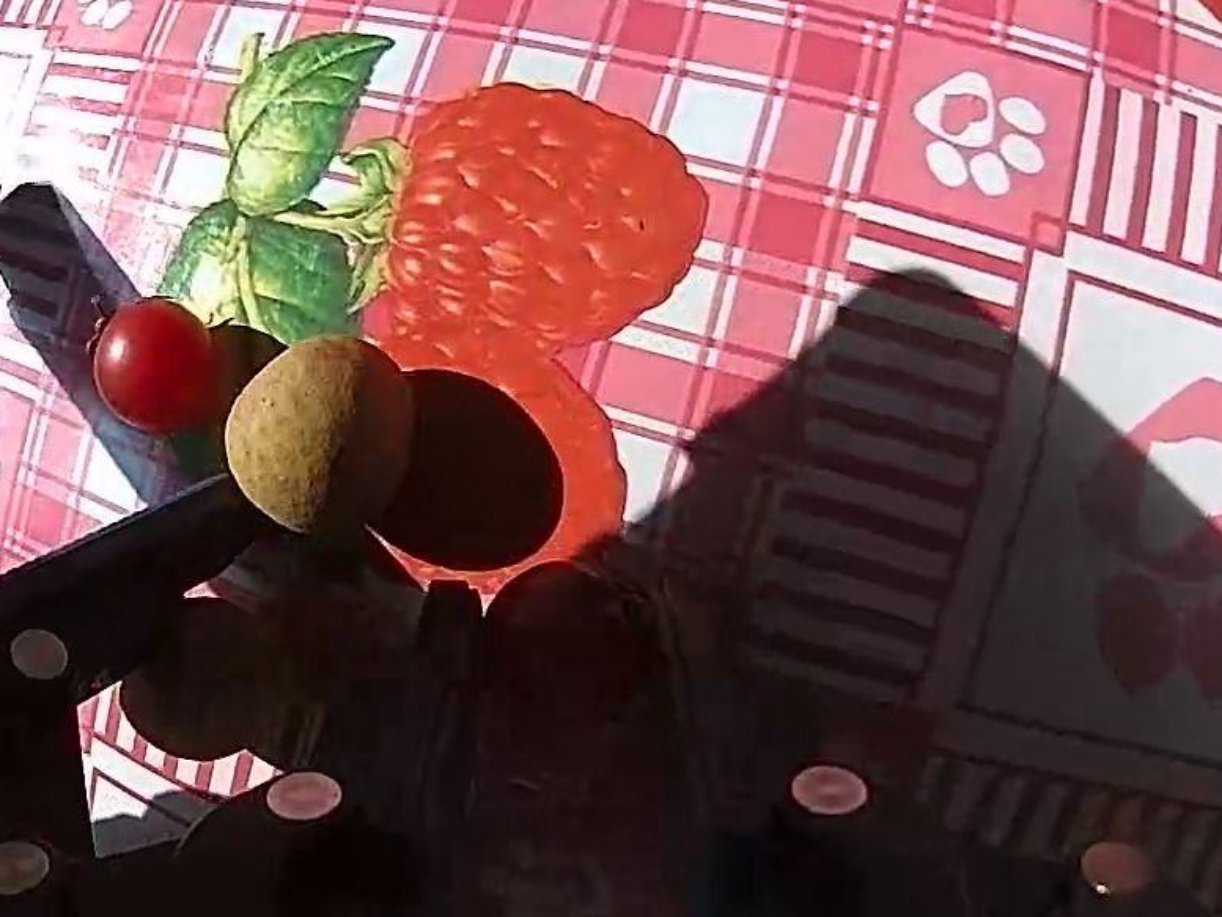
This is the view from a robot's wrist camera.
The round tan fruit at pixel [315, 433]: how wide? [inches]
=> 1.0 inches
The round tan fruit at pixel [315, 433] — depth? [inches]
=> 4.6 inches
